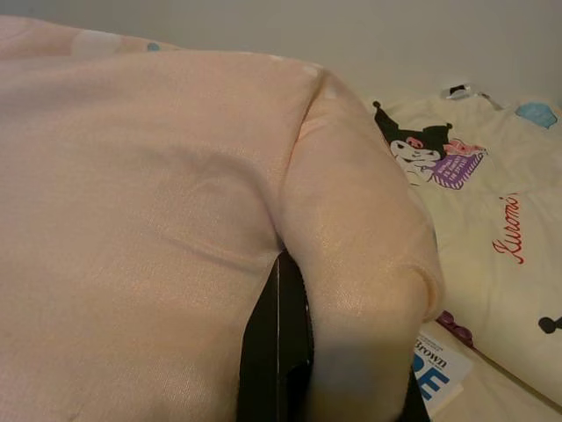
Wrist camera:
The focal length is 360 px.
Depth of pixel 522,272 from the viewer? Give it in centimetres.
about 47.4 cm

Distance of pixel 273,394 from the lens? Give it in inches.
about 2.5 in

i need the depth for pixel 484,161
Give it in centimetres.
about 72.5 cm

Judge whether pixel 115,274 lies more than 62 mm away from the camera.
yes

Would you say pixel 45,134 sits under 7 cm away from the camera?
no

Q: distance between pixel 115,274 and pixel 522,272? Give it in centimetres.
about 52.7 cm

